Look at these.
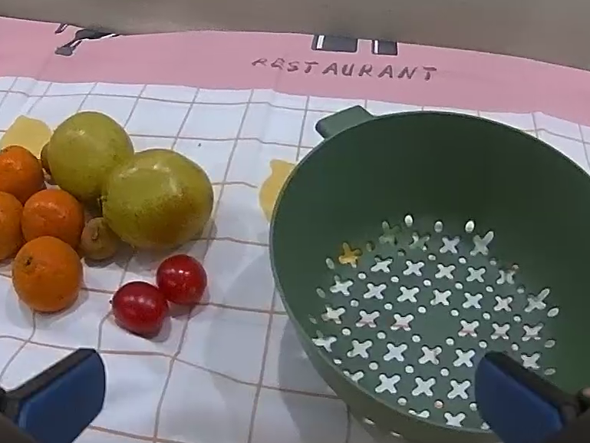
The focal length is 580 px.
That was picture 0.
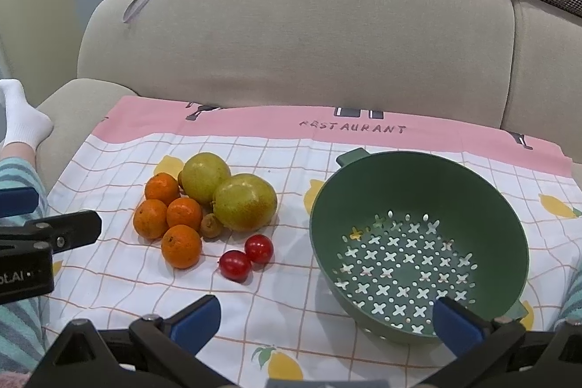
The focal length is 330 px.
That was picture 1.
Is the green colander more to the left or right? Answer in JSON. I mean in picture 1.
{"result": "right"}
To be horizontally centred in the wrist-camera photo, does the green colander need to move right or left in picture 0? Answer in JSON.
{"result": "left"}
